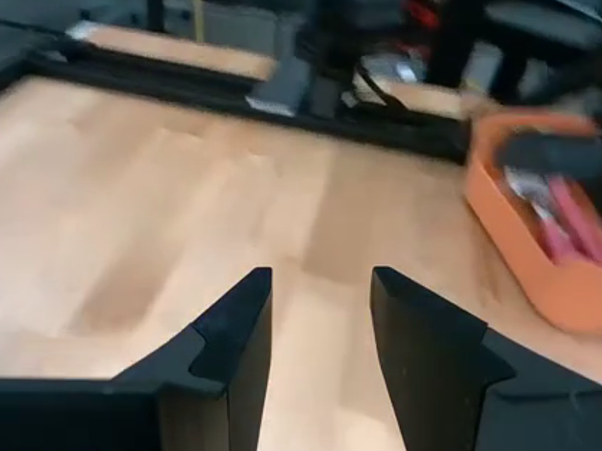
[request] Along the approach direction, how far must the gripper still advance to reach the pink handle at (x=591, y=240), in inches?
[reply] 9.8 in from the fingertips.
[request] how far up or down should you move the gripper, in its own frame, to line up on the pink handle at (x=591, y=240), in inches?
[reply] Go 4.0 in down.
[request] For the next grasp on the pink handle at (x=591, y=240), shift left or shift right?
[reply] From what I can see, right.
